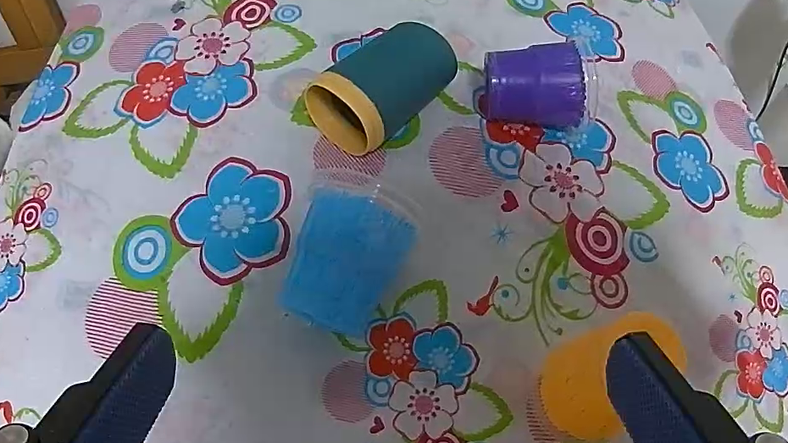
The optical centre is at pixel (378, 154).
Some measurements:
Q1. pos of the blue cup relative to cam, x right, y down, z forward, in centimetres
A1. [-2.3, 4.4, 28.2]

